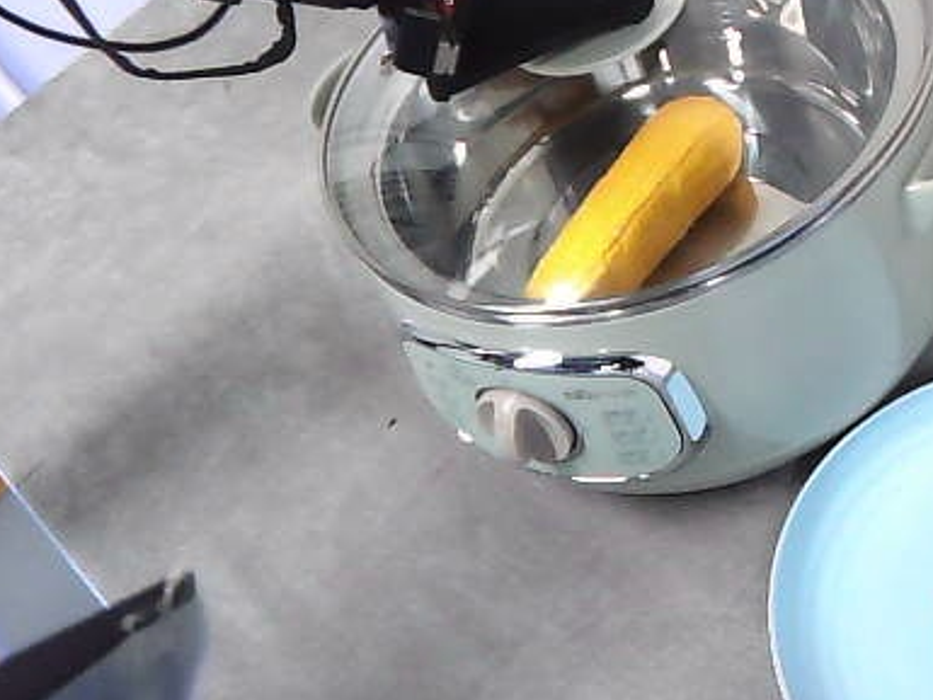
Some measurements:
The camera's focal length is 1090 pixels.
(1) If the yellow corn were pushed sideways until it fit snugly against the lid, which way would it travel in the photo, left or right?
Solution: Right
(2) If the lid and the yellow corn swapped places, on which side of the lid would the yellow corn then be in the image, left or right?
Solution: Right
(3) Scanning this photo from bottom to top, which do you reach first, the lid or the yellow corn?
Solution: The yellow corn
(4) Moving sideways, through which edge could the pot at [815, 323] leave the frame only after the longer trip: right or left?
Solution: Left
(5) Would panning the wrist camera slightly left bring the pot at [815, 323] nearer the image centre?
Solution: No
